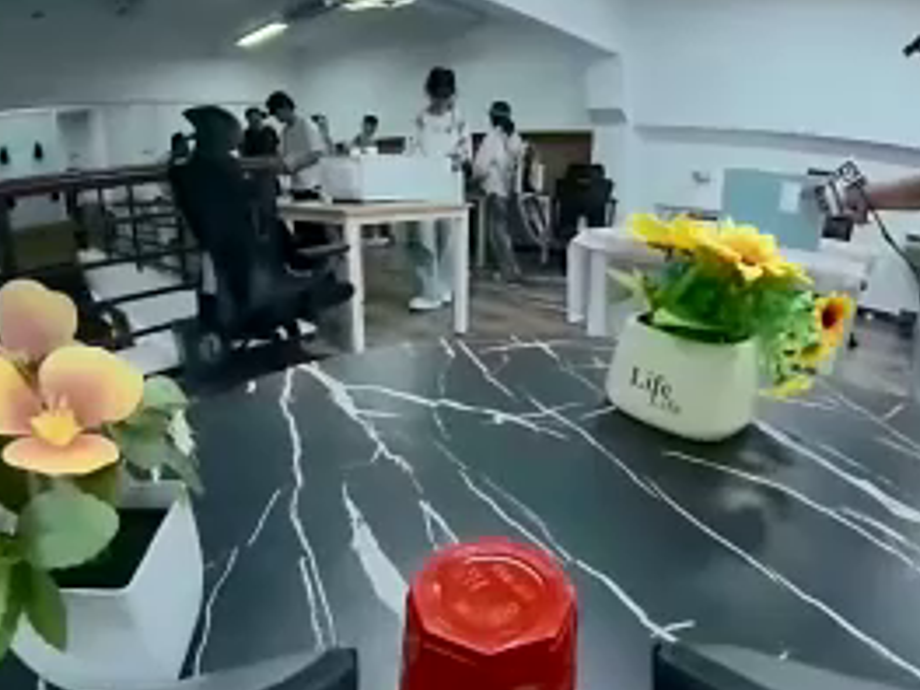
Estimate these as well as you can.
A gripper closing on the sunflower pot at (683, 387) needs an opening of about 72 mm.
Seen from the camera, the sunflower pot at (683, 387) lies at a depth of 402 mm.
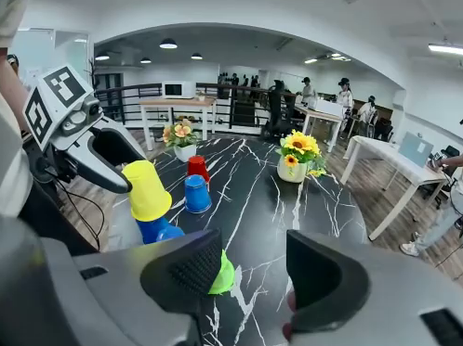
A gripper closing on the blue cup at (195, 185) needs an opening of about 55 mm.
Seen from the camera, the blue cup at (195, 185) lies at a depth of 313 mm.
